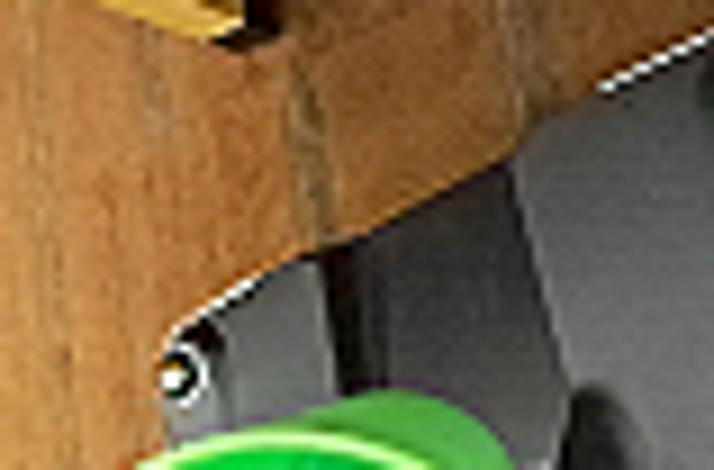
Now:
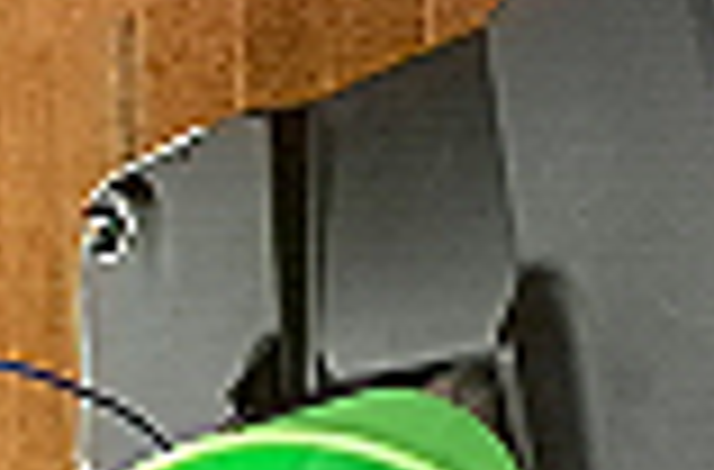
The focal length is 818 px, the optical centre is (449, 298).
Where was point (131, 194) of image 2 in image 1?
[200, 340]
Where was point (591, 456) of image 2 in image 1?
out of view
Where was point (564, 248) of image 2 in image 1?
[611, 373]
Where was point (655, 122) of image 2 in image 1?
[681, 248]
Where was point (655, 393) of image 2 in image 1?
out of view
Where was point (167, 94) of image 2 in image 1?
[221, 222]
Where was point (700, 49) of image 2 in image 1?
out of view
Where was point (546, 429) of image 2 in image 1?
out of view
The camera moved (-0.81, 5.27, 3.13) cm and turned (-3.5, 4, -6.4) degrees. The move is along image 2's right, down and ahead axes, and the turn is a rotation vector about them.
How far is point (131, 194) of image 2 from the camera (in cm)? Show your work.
Same point in image 1: (200, 340)
Lens distortion: small
Without the rotation = (200, 340) rotated by (3.5, -4, 6.4) degrees = (136, 259)
Disparity in y = 259 - 194 = 65 px
Pixels from centre = 259 - 298 = -39 px
Depth = (focal length · move down - pixels from centre · move ahead) / disparity = (818 · 5.27 - (-39) · 3.13) / 65 = (4310.86 - (-122.07)) / 65 = 4432.93 / 65 = 68.2 cm
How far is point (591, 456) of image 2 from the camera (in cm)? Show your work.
Same point in image 1: out of view, so can't triangulate
Depth ≈ 44.5 cm
